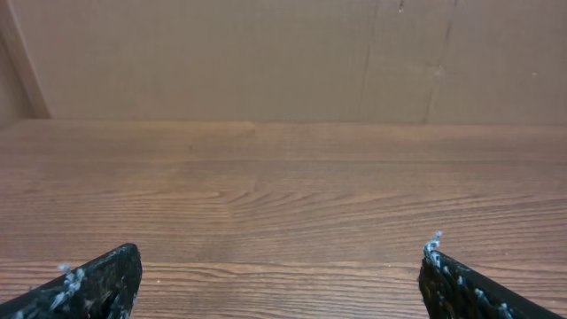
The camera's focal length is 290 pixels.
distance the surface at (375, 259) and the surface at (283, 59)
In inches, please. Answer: Around 16.1 in
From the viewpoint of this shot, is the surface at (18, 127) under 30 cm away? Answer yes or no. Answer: No
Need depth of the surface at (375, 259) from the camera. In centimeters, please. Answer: Around 30.6 cm
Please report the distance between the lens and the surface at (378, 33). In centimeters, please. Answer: Around 53.8 cm
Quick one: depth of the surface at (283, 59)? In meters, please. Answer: Around 0.563 m
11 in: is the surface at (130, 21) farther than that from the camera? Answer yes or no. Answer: Yes
